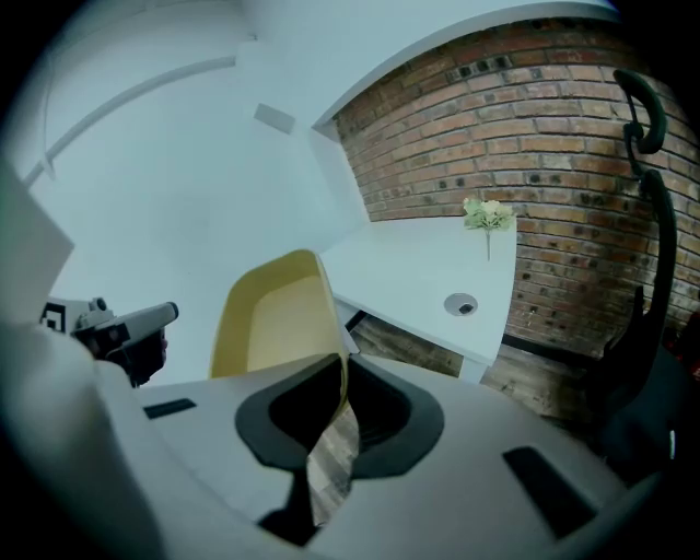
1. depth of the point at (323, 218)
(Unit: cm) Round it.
That's 102 cm.
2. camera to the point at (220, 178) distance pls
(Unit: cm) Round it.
Looks like 65 cm.
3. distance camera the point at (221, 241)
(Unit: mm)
The point at (221, 241) sits about 726 mm away.
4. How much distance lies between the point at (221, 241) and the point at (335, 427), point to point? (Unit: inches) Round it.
Around 48 in, point to point.
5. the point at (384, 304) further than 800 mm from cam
no
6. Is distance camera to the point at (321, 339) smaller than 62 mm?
no
